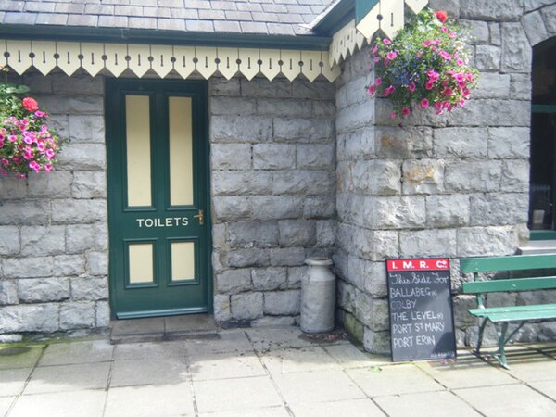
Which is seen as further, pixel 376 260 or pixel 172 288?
pixel 172 288

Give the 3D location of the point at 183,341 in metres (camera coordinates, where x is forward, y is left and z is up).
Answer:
(5.26, 0.91, -1.27)

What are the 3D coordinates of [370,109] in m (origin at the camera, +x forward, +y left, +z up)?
(4.80, -0.81, 0.86)

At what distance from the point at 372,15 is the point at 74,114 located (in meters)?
2.93

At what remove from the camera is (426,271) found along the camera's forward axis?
4.86m

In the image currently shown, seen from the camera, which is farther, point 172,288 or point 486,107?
point 172,288

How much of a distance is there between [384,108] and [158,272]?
2.86 metres

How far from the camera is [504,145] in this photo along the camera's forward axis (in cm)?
503

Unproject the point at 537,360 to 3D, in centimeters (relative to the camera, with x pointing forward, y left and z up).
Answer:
(477, -225, -132)

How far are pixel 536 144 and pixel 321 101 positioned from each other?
2242 mm

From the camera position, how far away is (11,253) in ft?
16.9

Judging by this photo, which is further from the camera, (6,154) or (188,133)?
(188,133)

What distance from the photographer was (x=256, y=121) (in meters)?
5.60

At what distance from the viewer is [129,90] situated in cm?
559

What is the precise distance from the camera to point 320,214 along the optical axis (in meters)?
5.79

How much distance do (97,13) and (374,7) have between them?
2546mm

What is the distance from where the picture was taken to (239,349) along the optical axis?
5.05 m

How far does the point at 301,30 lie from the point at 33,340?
3940 mm

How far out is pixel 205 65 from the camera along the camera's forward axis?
16.8 ft

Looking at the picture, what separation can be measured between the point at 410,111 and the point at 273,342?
2480 millimetres

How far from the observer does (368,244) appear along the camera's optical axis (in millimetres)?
4891
